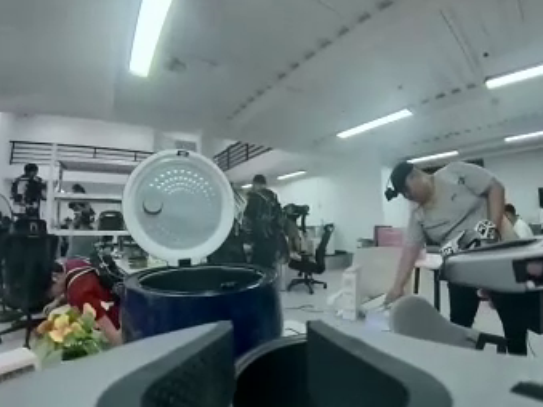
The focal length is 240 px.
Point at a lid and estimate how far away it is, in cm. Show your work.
Location: (178, 199)
Endpoints: (122, 205), (234, 205)
Span in pixels = 234 - 122 = 112 px
Real span: about 26.8 cm
Depth = focal length * real span / span in pixels = 240 * 26.8 / 112 = 57.4 cm
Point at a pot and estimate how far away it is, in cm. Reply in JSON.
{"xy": [170, 298], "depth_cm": 31.3}
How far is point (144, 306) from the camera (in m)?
0.315
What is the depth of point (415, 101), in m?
3.253
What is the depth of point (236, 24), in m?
1.920
